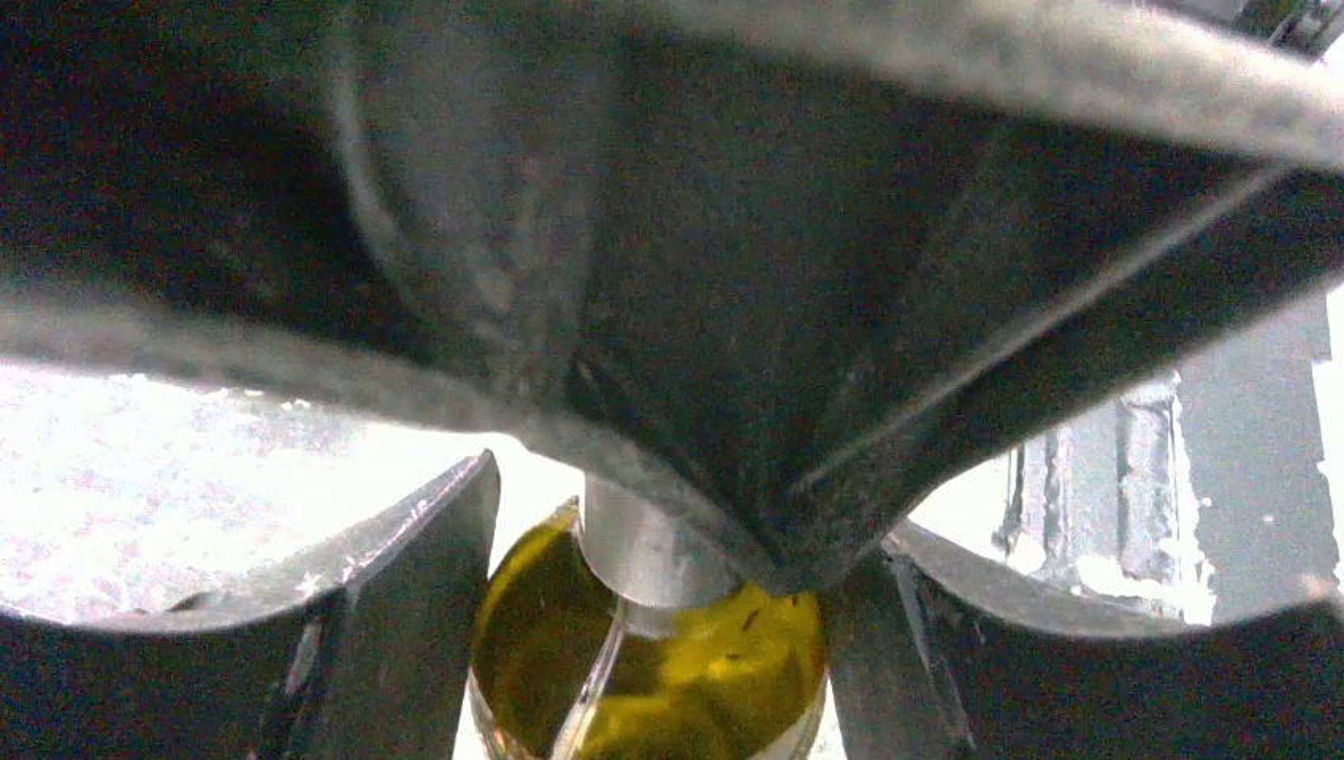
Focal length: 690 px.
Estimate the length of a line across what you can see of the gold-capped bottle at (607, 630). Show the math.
Actual size ~ 6.0 cm
Opposite edges: (474, 630), (821, 630)
Size in the image = 821 - 474 = 347 px
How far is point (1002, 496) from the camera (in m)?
0.311
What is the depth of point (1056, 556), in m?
0.296
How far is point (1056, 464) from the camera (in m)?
0.313
